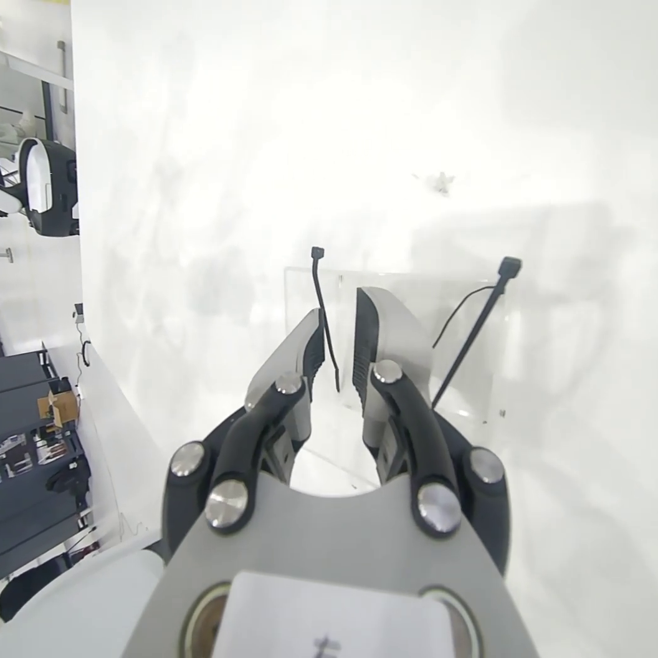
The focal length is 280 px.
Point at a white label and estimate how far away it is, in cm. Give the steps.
Location: (274, 615)
Opposite edges: (224, 615), (448, 615)
Apparent size = 448 - 224 = 224 px
True size: about 3.8 cm
Depth = focal length * true size / apparent size = 280 * 3.8 / 224 = 4.8 cm
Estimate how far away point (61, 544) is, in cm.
446.8
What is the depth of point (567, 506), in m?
0.112
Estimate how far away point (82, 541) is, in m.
4.591
